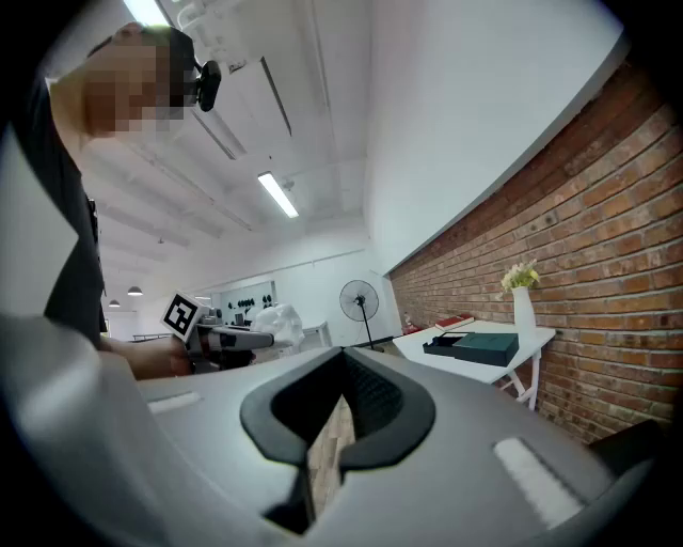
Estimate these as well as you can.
| pixel 281,281 camera range | 12.4 ft. |
| more distant of pixel 353,152 / pixel 423,268 | Pixel 353,152. |
| pixel 290,331 range from camera | 0.9 ft. |
| pixel 371,212 depth (from camera) | 9.6 ft. |
| pixel 413,187 camera depth | 3.9 ft. |
| pixel 377,197 depth from viewpoint | 7.6 ft. |
| 3D dist pixel 413,187 to pixel 371,212 | 5.9 ft. |
